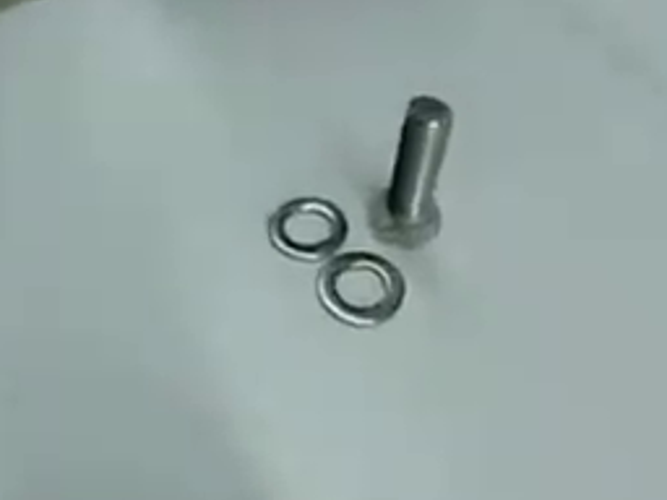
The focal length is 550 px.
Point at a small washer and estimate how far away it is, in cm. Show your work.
Position in the image: (321, 209)
Edges: (269, 229), (347, 229)
Size in pixels = 347 - 269 = 78 px
True size ≈ 3.6 cm
Depth = focal length · true size / size in pixels = 550 · 3.6 / 78 = 25.4 cm
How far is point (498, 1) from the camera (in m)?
0.401
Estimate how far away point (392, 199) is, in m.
0.233
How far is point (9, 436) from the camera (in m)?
0.197
